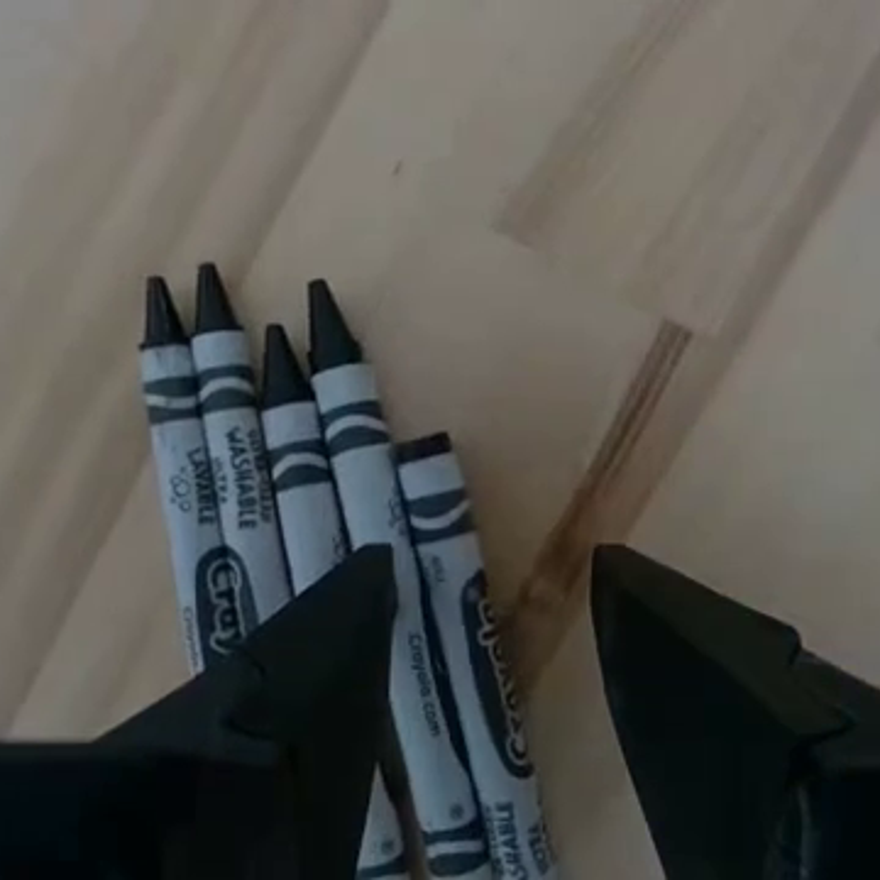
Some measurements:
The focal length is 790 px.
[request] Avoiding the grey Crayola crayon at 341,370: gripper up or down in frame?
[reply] Down
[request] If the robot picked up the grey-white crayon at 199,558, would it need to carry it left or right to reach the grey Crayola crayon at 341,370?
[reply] Right
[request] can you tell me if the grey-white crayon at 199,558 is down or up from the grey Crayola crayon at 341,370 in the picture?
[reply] Down
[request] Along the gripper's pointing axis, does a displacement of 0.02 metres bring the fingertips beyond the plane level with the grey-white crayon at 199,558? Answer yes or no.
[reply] Yes
